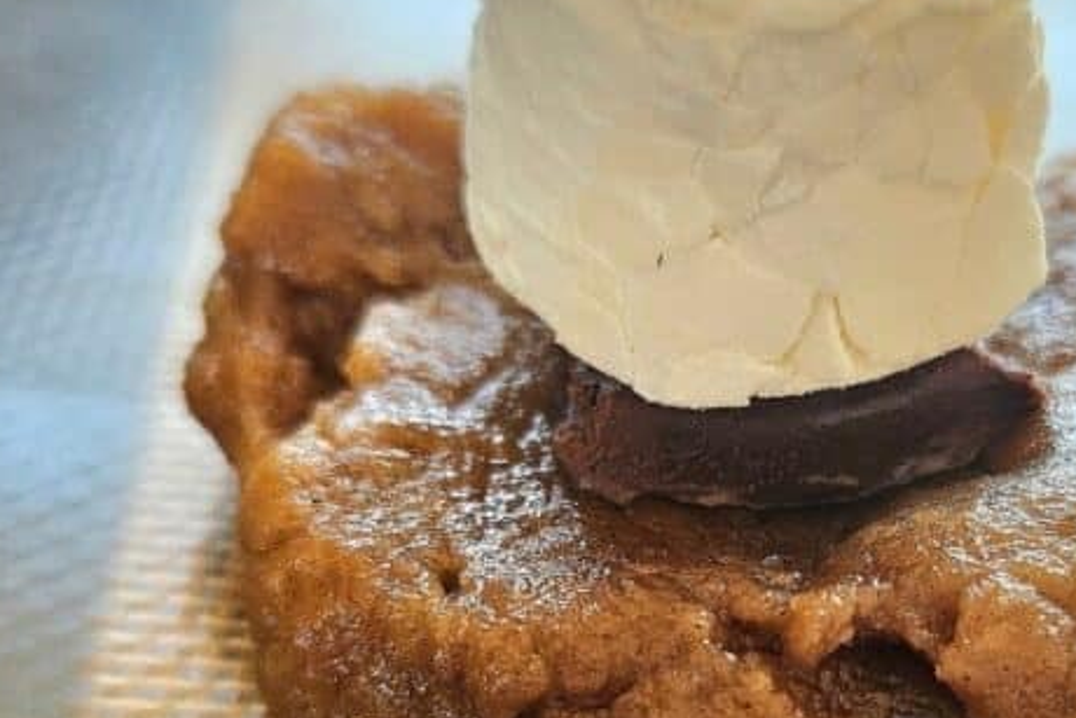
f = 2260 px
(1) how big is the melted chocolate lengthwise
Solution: 1.0 inches.
